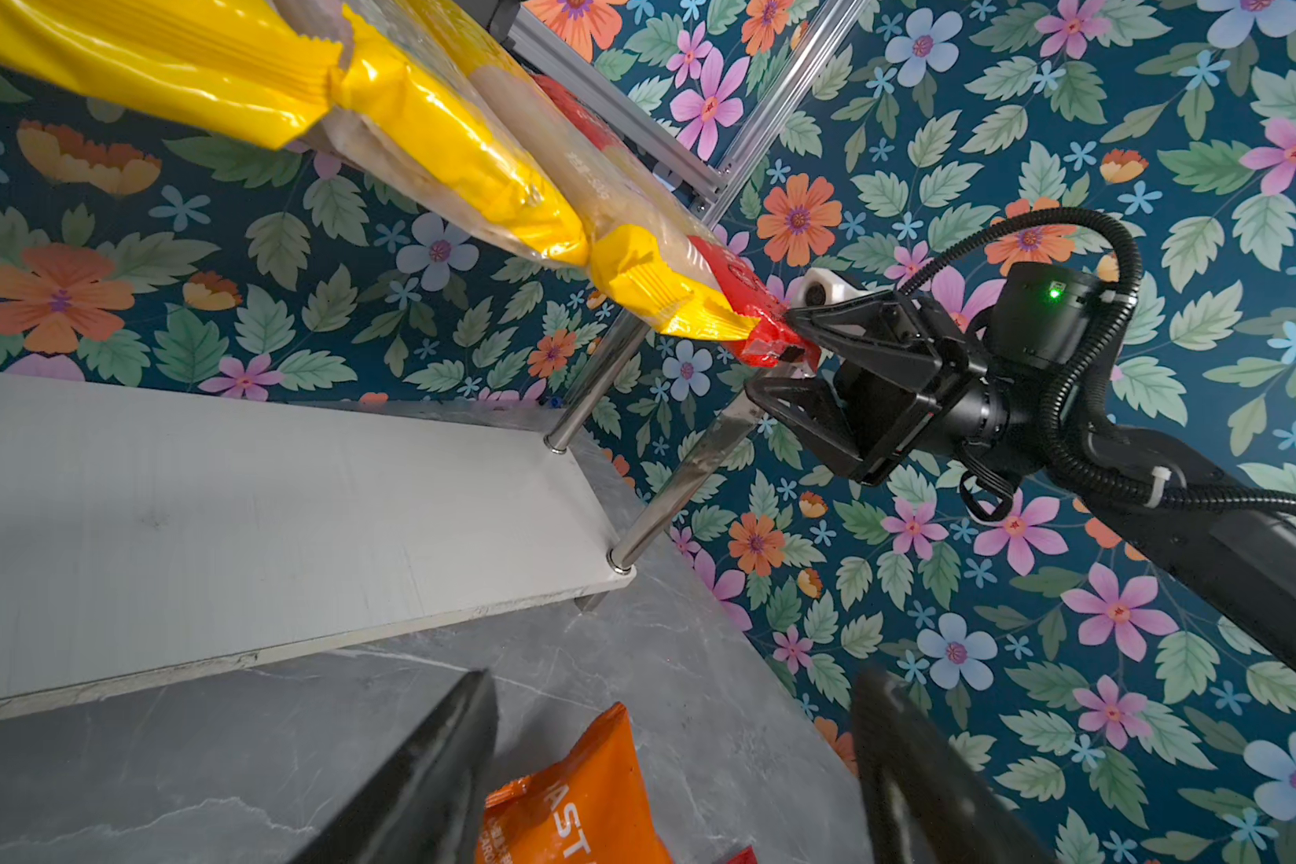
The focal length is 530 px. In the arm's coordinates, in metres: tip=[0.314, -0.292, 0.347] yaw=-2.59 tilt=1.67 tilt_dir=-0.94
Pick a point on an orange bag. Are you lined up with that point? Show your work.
Orange bag: at (571, 813)
Where the gripper would land, going straight down: below the picture
Gap right in the picture ≈ 0.101 m
Gap up in the picture ≈ 0.162 m
Picture right, in the arm's axes = (cos(yaw), sin(yaw)) = (cos(-2.59), sin(-2.59)) = (-0.852, -0.524)
Picture up, in the arm's axes = (-sin(yaw), cos(yaw)) = (0.524, -0.852)
Move = gap right * picture right + gap up * picture up = 0.101 * (-0.852, -0.524) + 0.162 * (0.524, -0.852) = (-0.001, -0.191) m
Target = tip + move = (0.314, -0.292) + (-0.001, -0.191) = (0.313, -0.483) m
Distance to move = sqrt((-0.001)^2 + (-0.191)^2) = 0.191 m
Lined up (within 0.02 m)? 0.191 >= 0.02, so no
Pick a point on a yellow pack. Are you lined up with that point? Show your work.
Yellow pack: at (126, 10)
Where the gripper would land, going straight down: below the picture
Gap right in the picture ≈ -0.133 m
Gap up in the picture ≈ 0.024 m
Picture right, in the arm's axes = (cos(yaw), sin(yaw)) = (cos(-2.59), sin(-2.59)) = (-0.852, -0.524)
Picture up, in the arm's axes = (-sin(yaw), cos(yaw)) = (0.524, -0.852)
Move = gap right * picture right + gap up * picture up = -0.133 * (-0.852, -0.524) + 0.024 * (0.524, -0.852) = (0.126, 0.049) m
Target = tip + move = (0.314, -0.292) + (0.126, 0.049) = (0.440, -0.243) m
Distance to move = sqrt(0.126^2 + 0.049^2) = 0.135 m
Lined up (within 0.02 m)? 0.135 >= 0.02, so no
